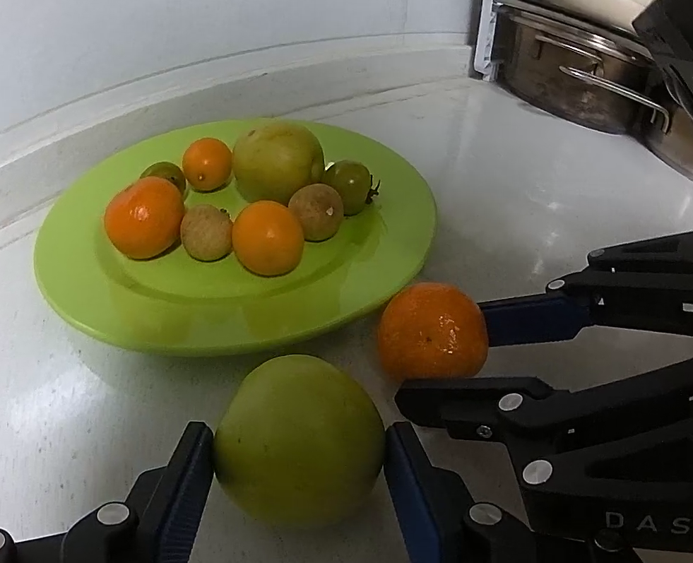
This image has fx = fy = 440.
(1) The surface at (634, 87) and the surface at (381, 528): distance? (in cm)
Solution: Looks like 54.8 centimetres.
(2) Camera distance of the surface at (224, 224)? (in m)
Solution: Roughly 0.196 metres from the viewpoint.
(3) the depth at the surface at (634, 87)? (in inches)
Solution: The camera is 16.0 inches from the surface at (634, 87).
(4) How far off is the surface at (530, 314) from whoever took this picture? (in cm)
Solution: Somewhere near 15.3 centimetres.
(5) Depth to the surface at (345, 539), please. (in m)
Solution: The camera is 0.121 metres from the surface at (345, 539).
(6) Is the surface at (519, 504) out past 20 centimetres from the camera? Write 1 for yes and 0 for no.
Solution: 0
